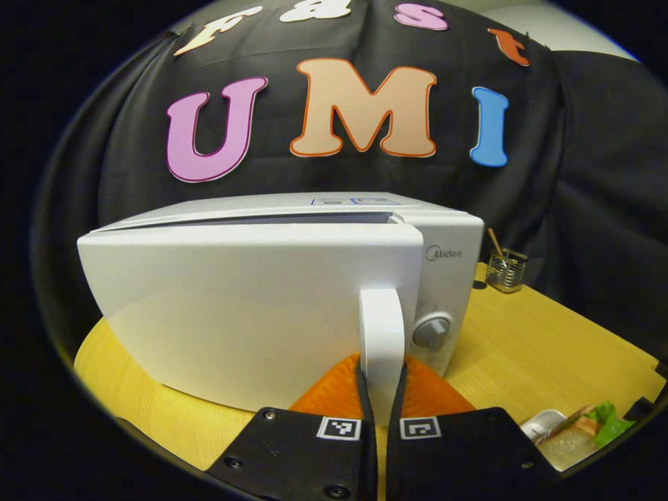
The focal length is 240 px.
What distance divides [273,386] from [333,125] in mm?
523

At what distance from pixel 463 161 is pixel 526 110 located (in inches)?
14.80

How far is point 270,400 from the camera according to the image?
0.166 meters

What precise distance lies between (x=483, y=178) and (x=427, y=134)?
0.214 metres

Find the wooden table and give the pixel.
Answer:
(543, 350)

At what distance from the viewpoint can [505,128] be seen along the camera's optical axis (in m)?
0.453

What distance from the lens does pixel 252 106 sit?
427 millimetres

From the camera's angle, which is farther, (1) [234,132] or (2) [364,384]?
(1) [234,132]

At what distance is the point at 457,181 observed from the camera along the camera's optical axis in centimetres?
51.3

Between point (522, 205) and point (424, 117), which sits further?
point (522, 205)

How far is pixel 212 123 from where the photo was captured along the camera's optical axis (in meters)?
0.442

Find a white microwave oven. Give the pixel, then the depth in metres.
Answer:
[278,291], 0.133 metres

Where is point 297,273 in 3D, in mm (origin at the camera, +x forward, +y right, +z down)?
(129, -21, 14)

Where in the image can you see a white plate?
(550, 419)

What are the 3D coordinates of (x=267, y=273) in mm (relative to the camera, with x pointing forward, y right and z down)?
(129, -38, 15)

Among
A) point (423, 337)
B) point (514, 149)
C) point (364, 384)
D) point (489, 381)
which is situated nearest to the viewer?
point (364, 384)

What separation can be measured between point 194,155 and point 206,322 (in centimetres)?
52.6

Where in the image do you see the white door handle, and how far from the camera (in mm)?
[381, 334], 111 mm

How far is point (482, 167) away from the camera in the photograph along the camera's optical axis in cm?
50.0

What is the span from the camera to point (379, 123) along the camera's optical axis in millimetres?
450

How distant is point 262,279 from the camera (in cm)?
13.0
